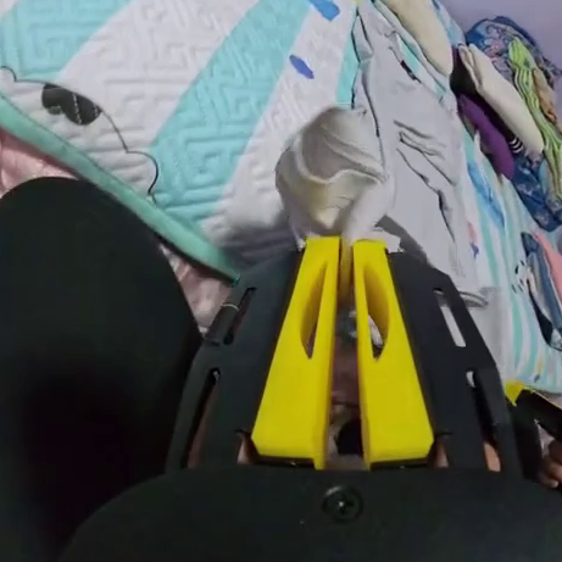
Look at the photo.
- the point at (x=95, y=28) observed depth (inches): 8
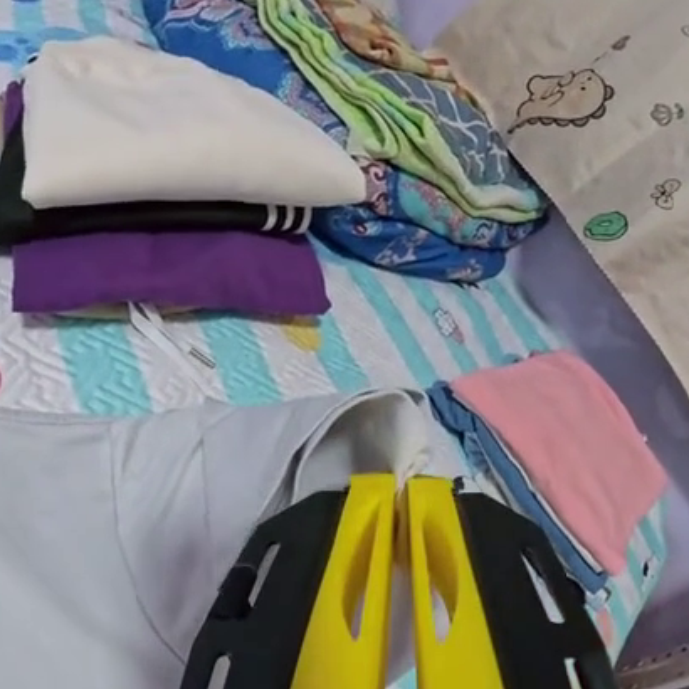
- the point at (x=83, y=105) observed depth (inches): 16
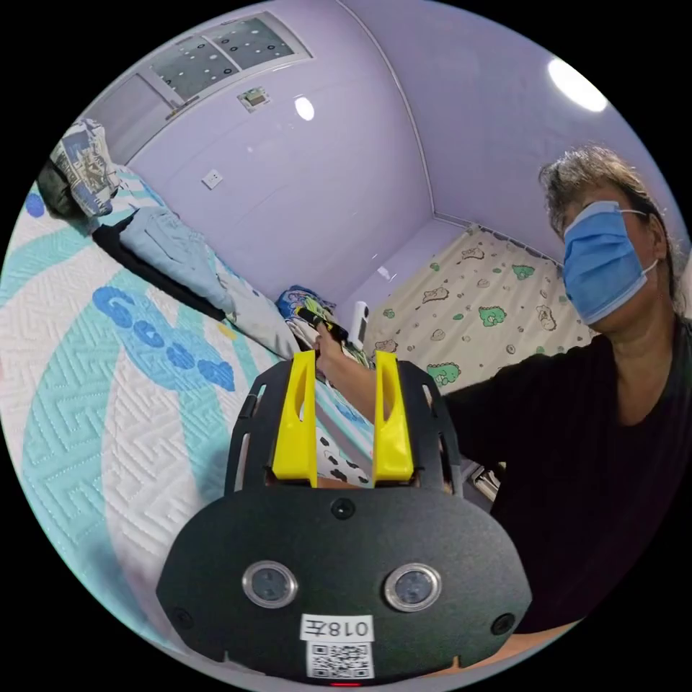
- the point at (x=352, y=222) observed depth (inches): 68
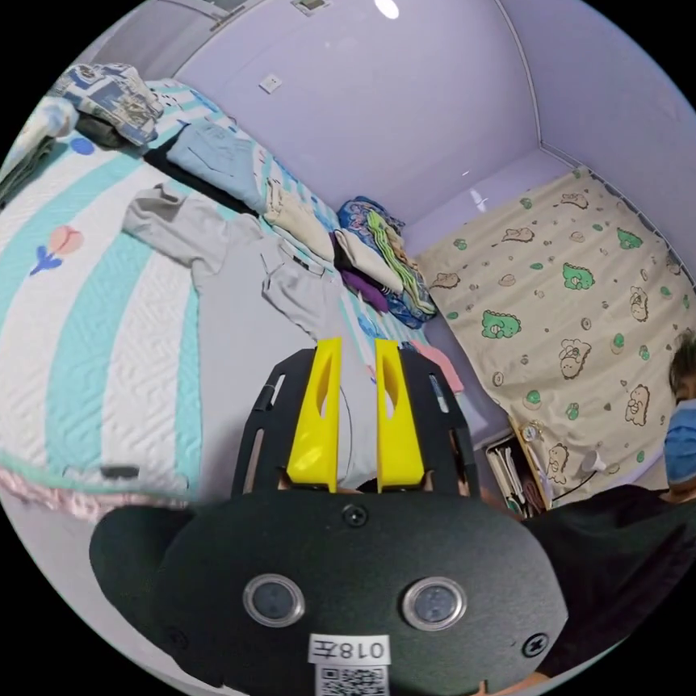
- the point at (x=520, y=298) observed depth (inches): 49
